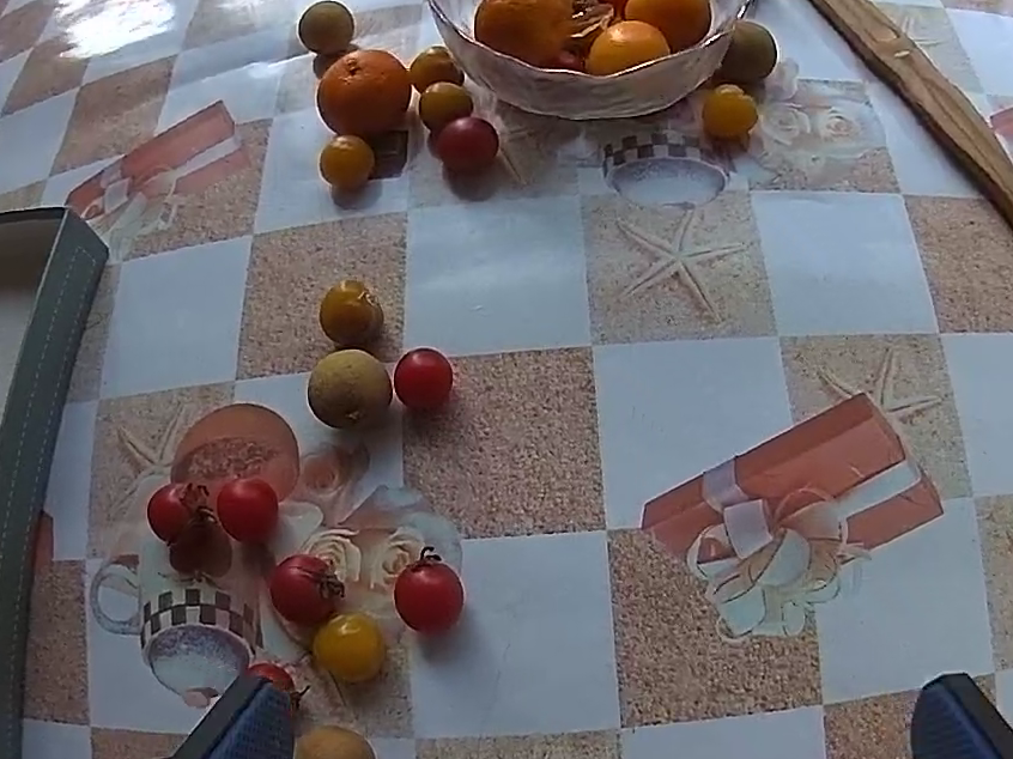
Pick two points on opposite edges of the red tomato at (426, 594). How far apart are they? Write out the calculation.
Actual span: about 2.2 cm
Endpoints: (403, 571), (454, 621)
Span in pixels = sqrt((454 - 403)^2 + (621 - 571)^2) = 71 px
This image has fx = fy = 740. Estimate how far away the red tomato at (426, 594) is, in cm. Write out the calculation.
Distance from the camera = focal length * actual span / span in pixels = 740 * 2.2 / 71 = 22.9 cm
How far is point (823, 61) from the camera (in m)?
0.288
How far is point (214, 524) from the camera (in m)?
0.235
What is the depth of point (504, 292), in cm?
25.7
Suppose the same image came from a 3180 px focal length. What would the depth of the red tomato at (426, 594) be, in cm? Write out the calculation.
Distance from the camera = focal length * actual span / span in pixels = 3180 * 2.2 / 71 = 98.5 cm
